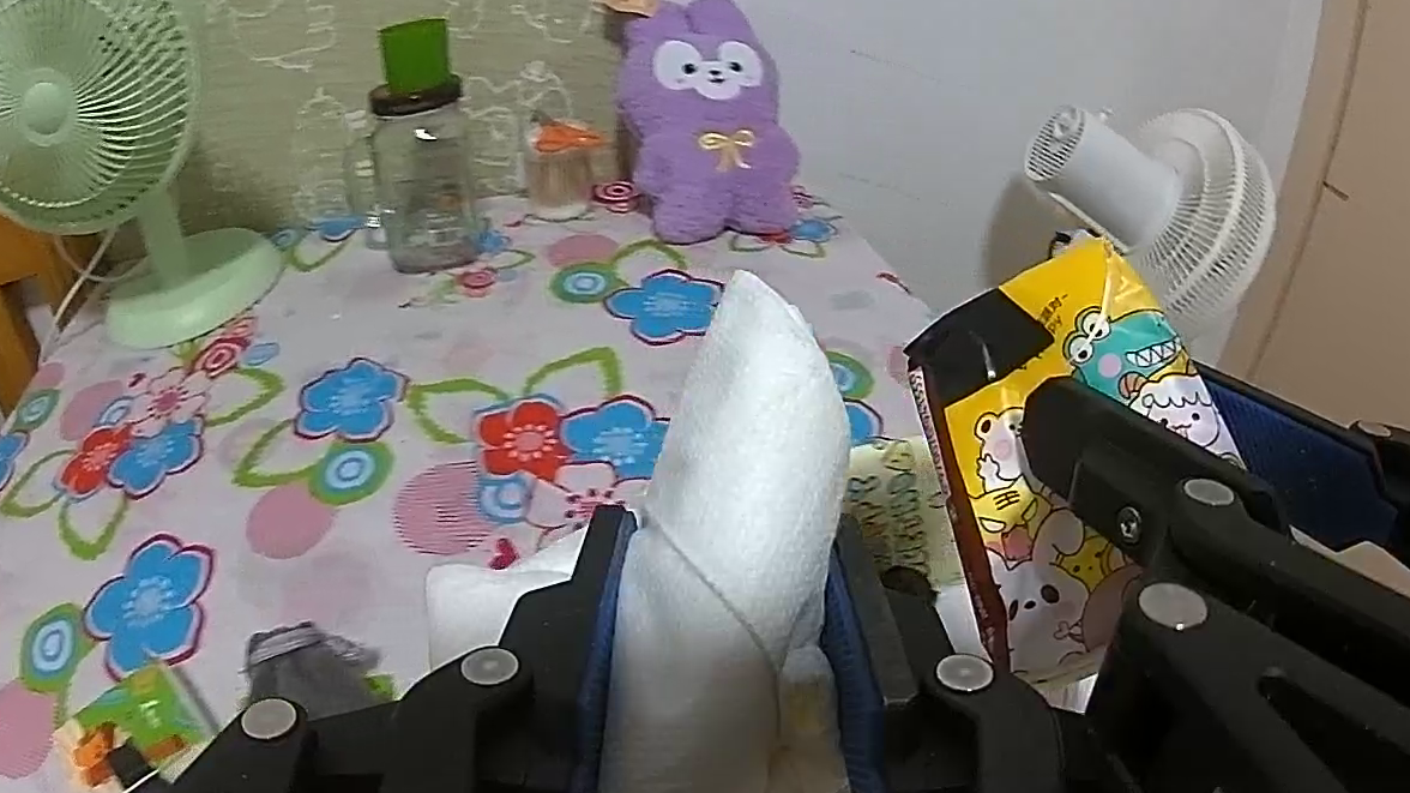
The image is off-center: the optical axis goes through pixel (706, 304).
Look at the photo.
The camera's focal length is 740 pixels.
**Relative to the camera, what is the 3D location of the green lid? Give three values in m along the axes x right, y down, z forward.**
(-0.216, -0.205, 0.463)

**Camera-frame coordinates of the purple plush bunny (x right, y down, z forward), in m?**
(-0.019, -0.206, 0.568)

